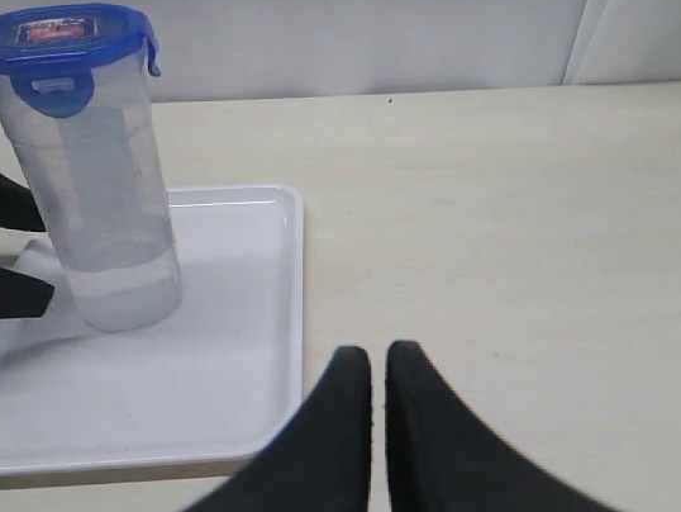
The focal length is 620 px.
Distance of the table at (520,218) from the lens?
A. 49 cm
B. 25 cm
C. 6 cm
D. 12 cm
A. 49 cm
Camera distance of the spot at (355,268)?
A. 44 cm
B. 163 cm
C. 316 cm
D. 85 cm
A. 44 cm
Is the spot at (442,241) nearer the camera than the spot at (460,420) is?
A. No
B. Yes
A. No
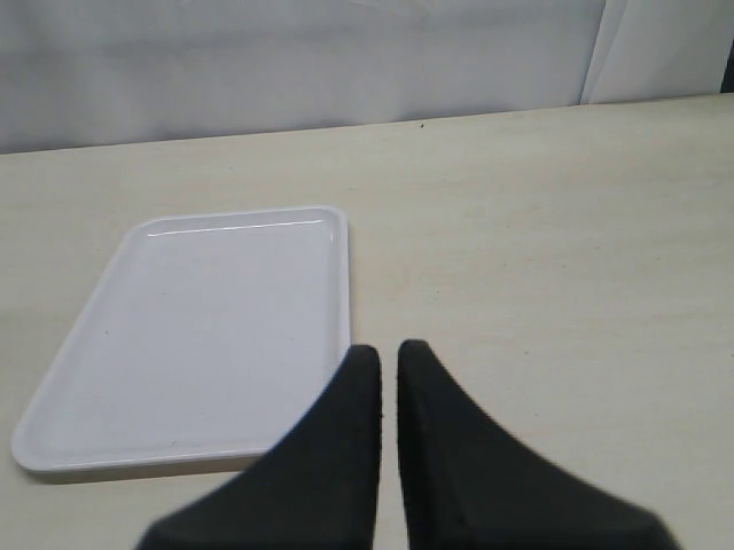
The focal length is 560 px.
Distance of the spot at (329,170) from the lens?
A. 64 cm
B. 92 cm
A. 64 cm
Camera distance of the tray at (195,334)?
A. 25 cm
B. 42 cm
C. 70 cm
B. 42 cm
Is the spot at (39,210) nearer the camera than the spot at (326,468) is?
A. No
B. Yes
A. No
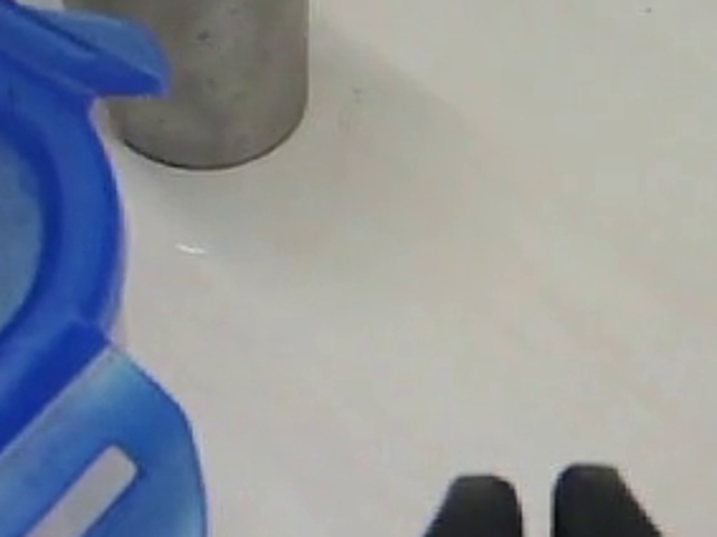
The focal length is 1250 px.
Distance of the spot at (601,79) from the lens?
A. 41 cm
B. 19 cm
A. 41 cm
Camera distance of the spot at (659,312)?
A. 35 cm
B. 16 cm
A. 35 cm
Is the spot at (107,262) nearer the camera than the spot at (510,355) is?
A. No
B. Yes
B. Yes
